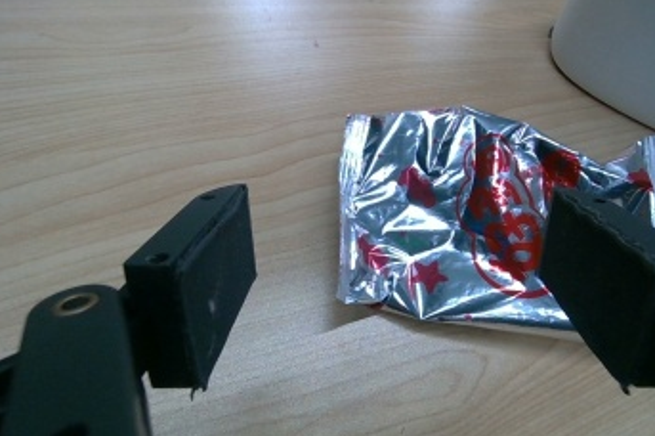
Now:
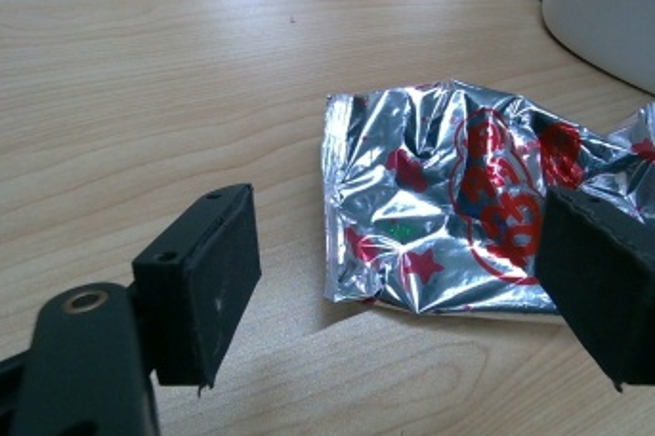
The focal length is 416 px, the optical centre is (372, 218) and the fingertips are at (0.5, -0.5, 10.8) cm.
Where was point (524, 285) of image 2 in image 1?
[522, 299]
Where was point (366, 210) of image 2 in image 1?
[378, 221]
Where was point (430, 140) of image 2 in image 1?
[440, 160]
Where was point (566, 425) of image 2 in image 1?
[558, 433]
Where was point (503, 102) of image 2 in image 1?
[509, 128]
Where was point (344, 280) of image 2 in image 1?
[355, 284]
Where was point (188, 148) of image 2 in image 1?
[215, 156]
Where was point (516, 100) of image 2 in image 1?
[522, 127]
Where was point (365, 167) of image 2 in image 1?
[379, 182]
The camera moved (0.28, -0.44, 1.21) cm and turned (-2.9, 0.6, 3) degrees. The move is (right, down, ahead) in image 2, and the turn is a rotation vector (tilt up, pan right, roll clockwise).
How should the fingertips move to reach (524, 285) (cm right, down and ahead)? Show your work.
Same point in image 1: (522, 299)
Lens distortion: small
Without the rotation = (522, 299) rotated by (2.9, -0.6, -3) degrees = (519, 269)
Parallax in y = 269 - 285 = -16 px
Pixels from centre = 269 - 218 = 51 px
Depth = (focal length * move down - pixels from centre * move ahead) / parallax = (416 * (-0.44) - 51 * 1.21) / (-16) = (-183.04 - 61.71) / (-16) = -244.75 / (-16) = 15.3 cm
Right of the camera = (x - centre x) * depth / focal length = (524 - 372) * 15.3 / 416 = 5.6 cm
Down from the camera = (y - centre y) * depth / focal length = (285 - 218) * 15.3 / 416 = 2.5 cm
Offset = (right, down, depth) - fingertips = (5.6, 2.5, 15.3) - (0.5, -0.5, 10.8) = (5.1, 3.0, 4.5) cm
Between the fingers? no
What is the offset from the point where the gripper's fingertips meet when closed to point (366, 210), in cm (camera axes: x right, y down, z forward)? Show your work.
Same point in image 1: (378, 221)
Lens distortion: small
Without the rotation = (378, 221) rotated by (2.9, -0.6, -3) degrees = (373, 200)
Parallax in y = 200 - 210 = -10 px
Pixels from centre = 200 - 218 = -18 px
Depth = (focal length * move down - pixels from centre * move ahead) / parallax = (416 * (-0.44) - (-18) * 1.21) / (-10) = (-183.04 - (-21.78)) / (-10) = -161.26 / (-10) = 16.1 cm
Right of the camera = (x - centre x) * depth / focal length = (366 - 372) * 16.1 / 416 = -0.2 cm
Down from the camera = (y - centre y) * depth / focal length = (210 - 218) * 16.1 / 416 = -0.3 cm
Offset = (right, down, depth) - fingertips = (-0.2, -0.3, 16.1) - (0.5, -0.5, 10.8) = (-0.7, 0.2, 5.3) cm
Between the fingers? no
